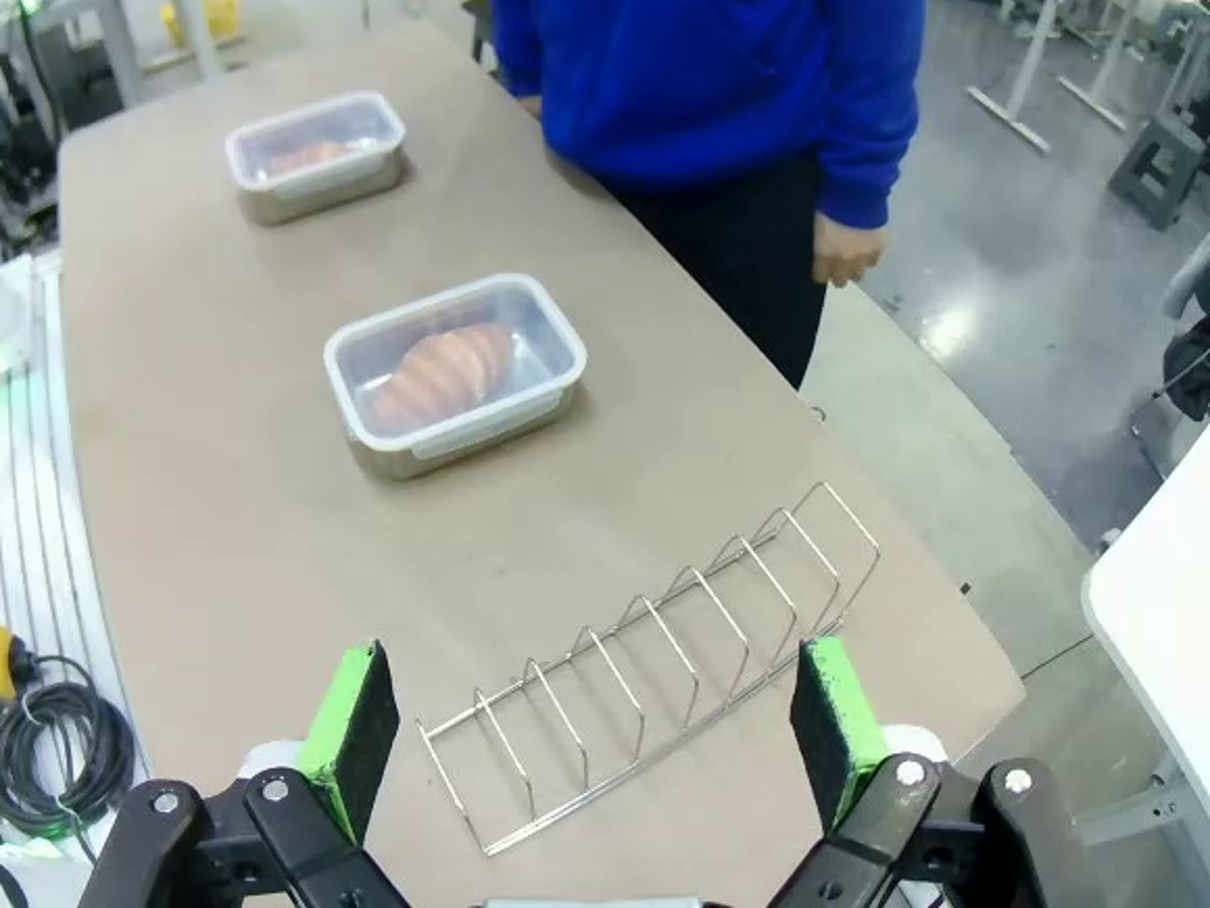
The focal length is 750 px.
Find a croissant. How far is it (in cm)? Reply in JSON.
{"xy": [451, 370], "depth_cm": 62.8}
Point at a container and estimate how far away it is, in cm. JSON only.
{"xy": [545, 353], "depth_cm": 64.6}
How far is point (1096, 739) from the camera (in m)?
1.250
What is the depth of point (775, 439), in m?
0.612
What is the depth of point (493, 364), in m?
0.641
